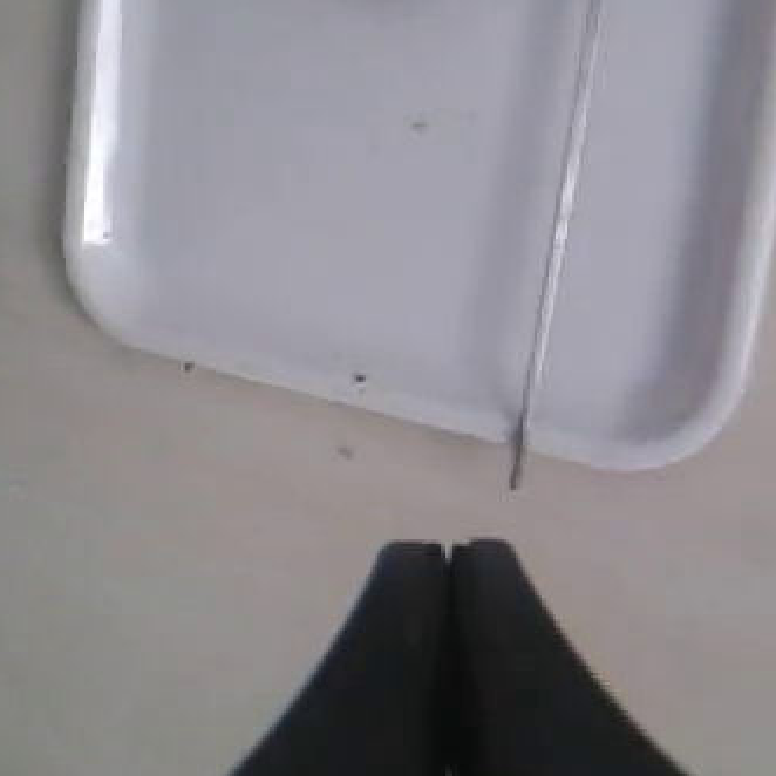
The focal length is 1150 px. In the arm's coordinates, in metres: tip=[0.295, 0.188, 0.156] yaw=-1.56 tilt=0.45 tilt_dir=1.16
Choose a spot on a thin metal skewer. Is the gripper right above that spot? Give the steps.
Thin metal skewer: pixel (542, 338)
Spot straight below the gripper: (713, 344)
Offset right in the picture ≈ -0.042 m
Offset up in the picture ≈ -0.003 m
Picture right, in the arm's axes = (cos(yaw), sin(yaw)) = (cos(-1.56), sin(-1.56)) = (0.011, -1.000)
Picture up, in the arm's axes = (-sin(yaw), cos(yaw)) = (1.000, 0.011)
Move = offset right × picture right + offset up × picture up = -0.042 × (0.011, -1.000) + (-0.003) × (1.000, 0.011) = (-0.003, 0.042) m
New position = tip + move = (0.295, 0.188) + (-0.003, 0.042) = (0.292, 0.230) m
Length of the move = √((-0.003)² + 0.042²) = 0.042 m
Lined up (within 0.02 m)? 0.042 ≥ 0.02, so no
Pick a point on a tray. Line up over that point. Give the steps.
Tray: pixel (317, 162)
Spot straight below the gripper: (713, 344)
Offset right in the picture ≈ -0.107 m
Offset up in the picture ≈ 0.038 m
Picture right, in the arm's axes = (cos(yaw), sin(yaw)) = (cos(-1.56), sin(-1.56)) = (0.011, -1.000)
Picture up, in the arm's axes = (-sin(yaw), cos(yaw)) = (1.000, 0.011)
Move = offset right × picture right + offset up × picture up = -0.107 × (0.011, -1.000) + 0.038 × (1.000, 0.011) = (0.037, 0.107) m
New position = tip + move = (0.295, 0.188) + (0.037, 0.107) = (0.332, 0.295) m
Length of the move = √(0.037² + 0.107²) = 0.113 m
Lined up already (within 0.02 m)? 0.113 ≥ 0.02, so no
